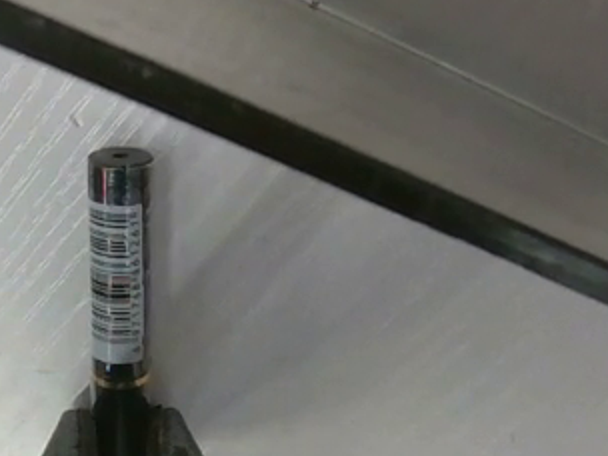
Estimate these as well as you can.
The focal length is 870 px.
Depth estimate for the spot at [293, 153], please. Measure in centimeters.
13.2 cm
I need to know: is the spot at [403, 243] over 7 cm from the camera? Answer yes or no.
Yes
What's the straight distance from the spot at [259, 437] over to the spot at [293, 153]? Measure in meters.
0.051 m
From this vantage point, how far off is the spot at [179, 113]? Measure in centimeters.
12.7 cm
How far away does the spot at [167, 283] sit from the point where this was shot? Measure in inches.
5.4 in
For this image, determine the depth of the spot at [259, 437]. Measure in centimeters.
15.0 cm
